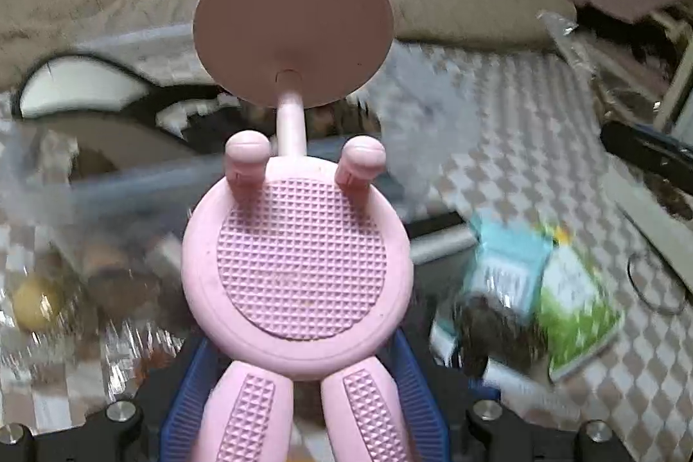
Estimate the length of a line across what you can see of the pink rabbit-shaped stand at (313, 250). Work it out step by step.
Real size ≈ 7.0 cm
Endpoints: (182, 263), (408, 241)
Size in pixels = √((408 - 182)² + (263 - 241)²) = 227 px
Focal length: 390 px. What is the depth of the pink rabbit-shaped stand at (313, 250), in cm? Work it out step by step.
Distance = focal length · real size / size in pixels = 390 · 7.0 / 227 = 12.0 cm
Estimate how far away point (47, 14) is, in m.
0.63
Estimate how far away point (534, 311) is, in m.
0.34
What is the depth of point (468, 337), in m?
0.34
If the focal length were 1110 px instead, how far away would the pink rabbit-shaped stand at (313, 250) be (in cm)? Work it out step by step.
Distance = focal length · real size / size in pixels = 1110 · 7.0 / 227 = 34.2 cm
